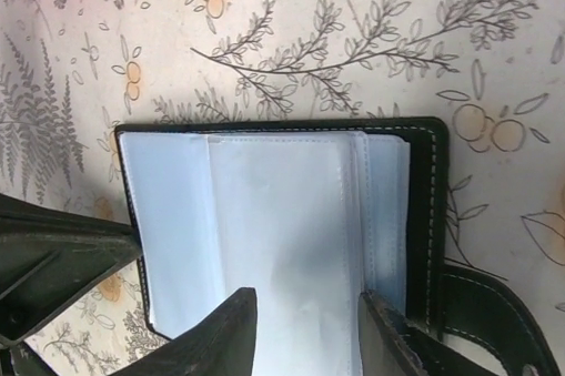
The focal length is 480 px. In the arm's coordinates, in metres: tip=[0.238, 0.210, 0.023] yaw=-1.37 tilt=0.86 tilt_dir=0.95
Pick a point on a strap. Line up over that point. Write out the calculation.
Strap: at (486, 315)
Spot straight below the gripper: (329, 288)
Offset right in the image ≈ 0.048 m
Offset up in the image ≈ 0.001 m
Image right, in the arm's axes = (cos(yaw), sin(yaw)) = (cos(-1.37), sin(-1.37)) = (0.199, -0.980)
Image up, in the arm's axes = (-sin(yaw), cos(yaw)) = (0.980, 0.199)
Move = offset right × image right + offset up × image up = 0.048 × (0.199, -0.980) + 0.001 × (0.980, 0.199) = (0.011, -0.047) m
Goal = tip + move = (0.238, 0.210) + (0.011, -0.047) = (0.249, 0.163) m
Distance to move = √(0.011² + (-0.047)²) = 0.048 m
Lined up already (within 0.02 m)? 0.048 ≥ 0.02, so no
